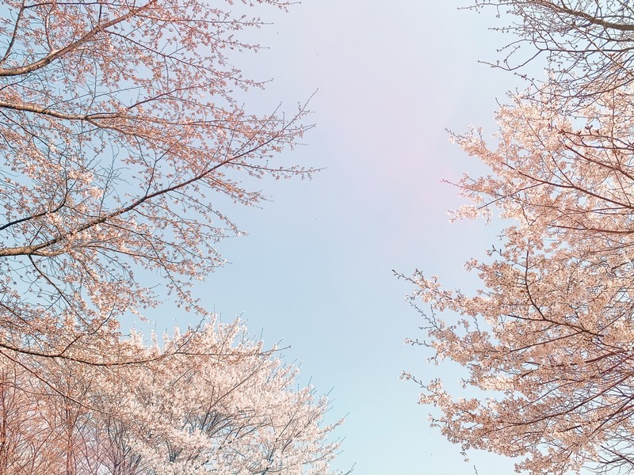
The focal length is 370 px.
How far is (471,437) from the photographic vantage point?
379 cm

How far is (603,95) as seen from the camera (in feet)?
11.9

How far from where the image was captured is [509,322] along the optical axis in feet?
11.1

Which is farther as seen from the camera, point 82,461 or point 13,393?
point 82,461

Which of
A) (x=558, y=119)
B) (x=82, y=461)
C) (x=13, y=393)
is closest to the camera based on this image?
(x=558, y=119)

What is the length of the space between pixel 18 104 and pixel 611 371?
5.51m

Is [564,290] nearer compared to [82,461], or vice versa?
[564,290]

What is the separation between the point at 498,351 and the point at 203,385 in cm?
722

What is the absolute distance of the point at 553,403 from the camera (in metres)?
3.42

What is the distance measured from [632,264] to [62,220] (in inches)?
210

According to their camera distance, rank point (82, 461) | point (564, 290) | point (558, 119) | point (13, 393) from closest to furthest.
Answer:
point (564, 290), point (558, 119), point (13, 393), point (82, 461)

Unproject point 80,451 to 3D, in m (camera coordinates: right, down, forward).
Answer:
(-3.77, 3.42, 5.88)

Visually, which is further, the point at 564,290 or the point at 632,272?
the point at 632,272

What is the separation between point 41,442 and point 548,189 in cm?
676

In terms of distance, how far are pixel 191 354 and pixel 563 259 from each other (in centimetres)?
365

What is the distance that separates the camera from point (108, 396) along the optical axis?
7184mm

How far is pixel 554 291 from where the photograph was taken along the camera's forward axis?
297 cm

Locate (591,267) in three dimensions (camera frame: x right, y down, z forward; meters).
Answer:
(2.84, 0.31, 3.80)

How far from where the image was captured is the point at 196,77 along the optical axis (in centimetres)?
365

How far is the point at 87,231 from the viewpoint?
3168 millimetres

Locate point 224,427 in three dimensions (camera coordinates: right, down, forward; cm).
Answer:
(-218, 449, 872)

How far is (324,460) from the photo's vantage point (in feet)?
30.9

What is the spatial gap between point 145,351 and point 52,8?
303 cm
